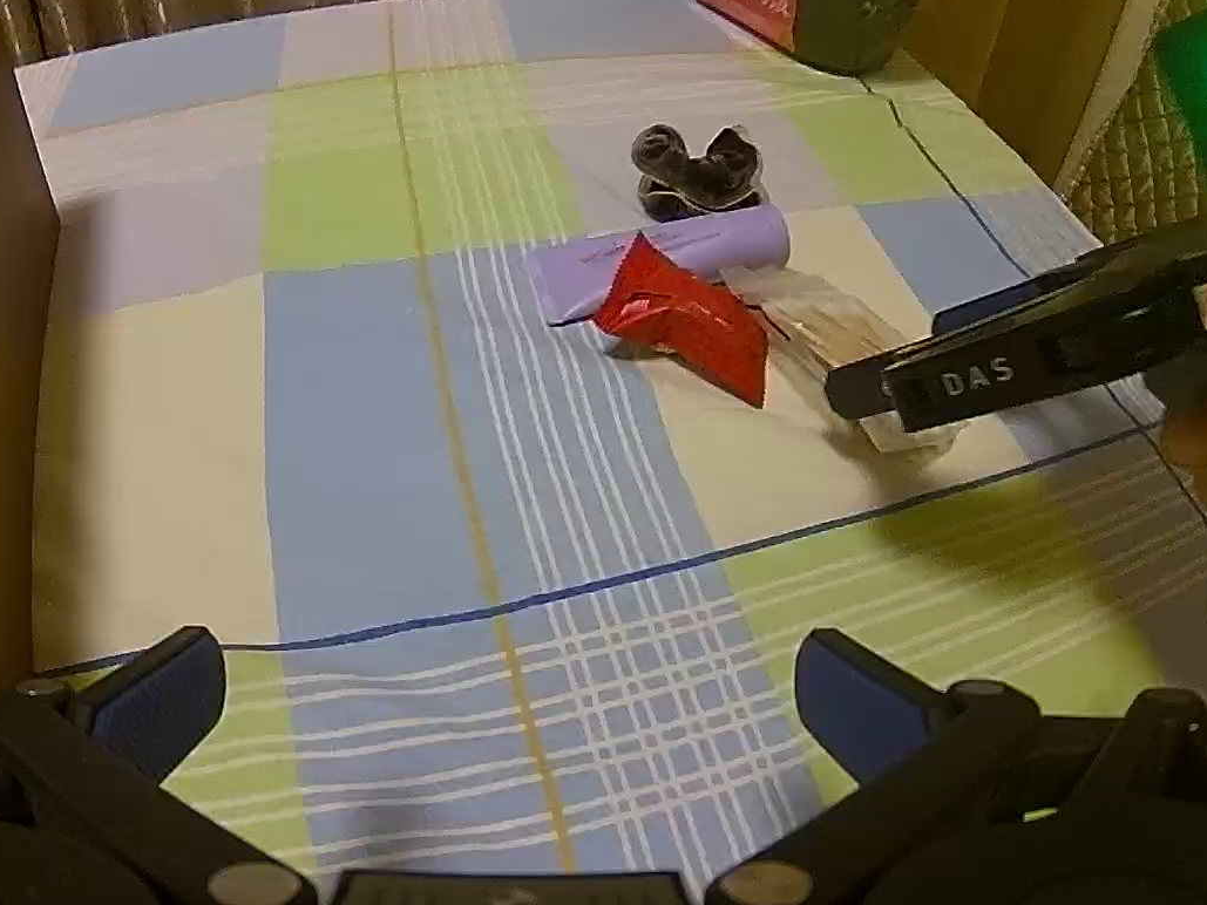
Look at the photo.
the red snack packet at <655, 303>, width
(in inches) Around 1.3 in
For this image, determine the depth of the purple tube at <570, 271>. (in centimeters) Around 36.8 cm
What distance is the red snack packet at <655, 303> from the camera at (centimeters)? Around 32.5 cm
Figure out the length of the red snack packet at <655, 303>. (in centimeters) Around 6.5 cm
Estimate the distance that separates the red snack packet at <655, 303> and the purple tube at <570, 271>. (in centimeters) Around 5.5 cm
